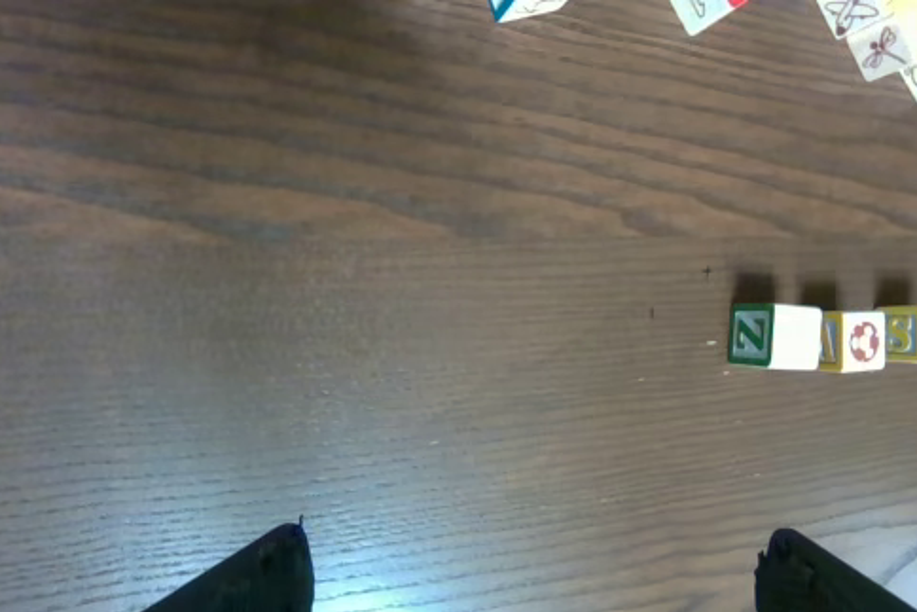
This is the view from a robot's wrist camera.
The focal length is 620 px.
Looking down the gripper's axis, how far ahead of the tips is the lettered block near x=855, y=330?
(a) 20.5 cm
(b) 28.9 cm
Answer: (a) 20.5 cm
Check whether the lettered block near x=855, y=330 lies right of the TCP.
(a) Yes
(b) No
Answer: (a) Yes
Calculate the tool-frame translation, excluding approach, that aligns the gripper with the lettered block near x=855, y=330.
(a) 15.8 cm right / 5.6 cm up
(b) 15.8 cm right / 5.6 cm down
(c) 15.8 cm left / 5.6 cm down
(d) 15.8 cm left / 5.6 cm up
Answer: (b) 15.8 cm right / 5.6 cm down
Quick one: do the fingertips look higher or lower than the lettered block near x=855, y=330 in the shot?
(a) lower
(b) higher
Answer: (a) lower
